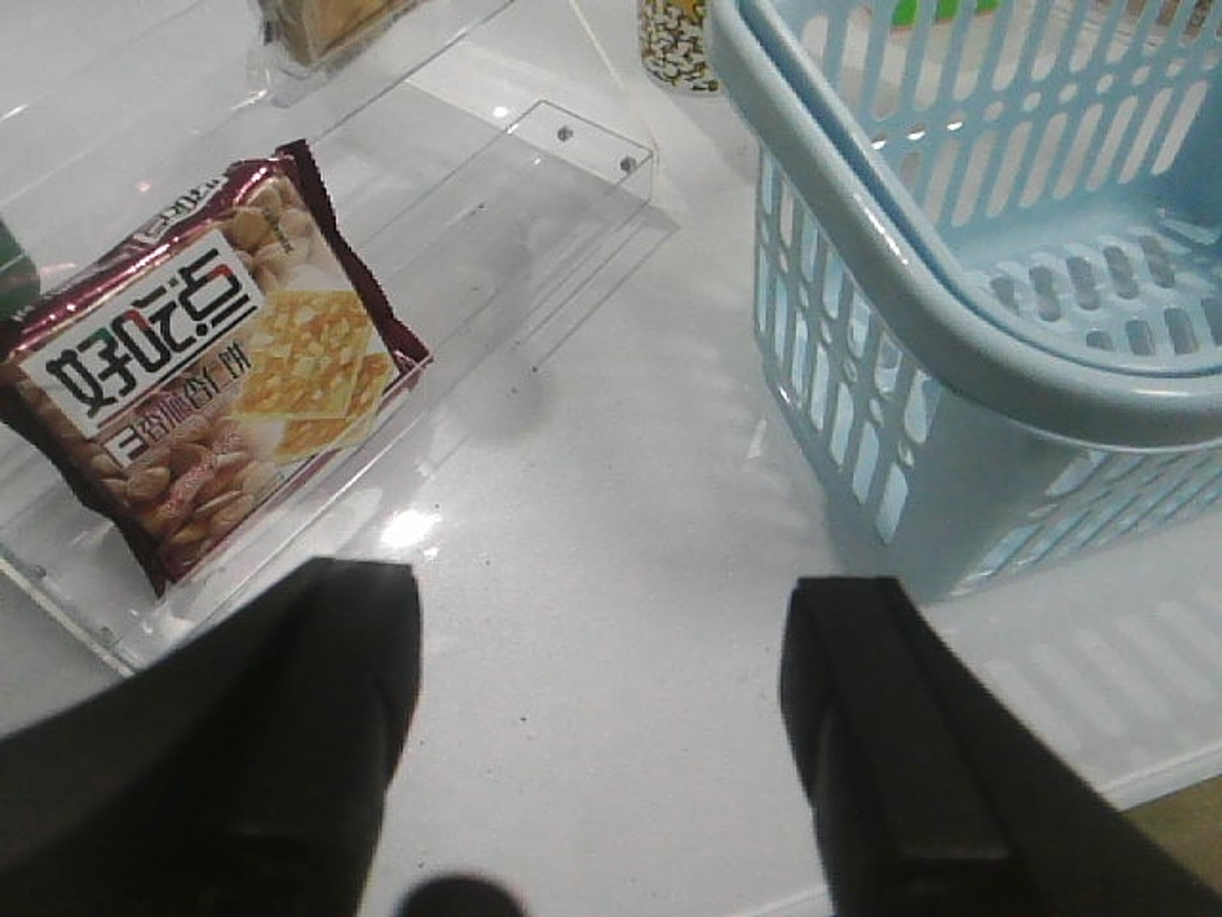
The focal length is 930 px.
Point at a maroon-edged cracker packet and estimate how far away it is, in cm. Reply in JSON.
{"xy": [226, 348], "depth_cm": 35.0}
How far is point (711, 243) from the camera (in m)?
0.502
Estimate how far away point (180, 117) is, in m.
0.572
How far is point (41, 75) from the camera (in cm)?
60.2
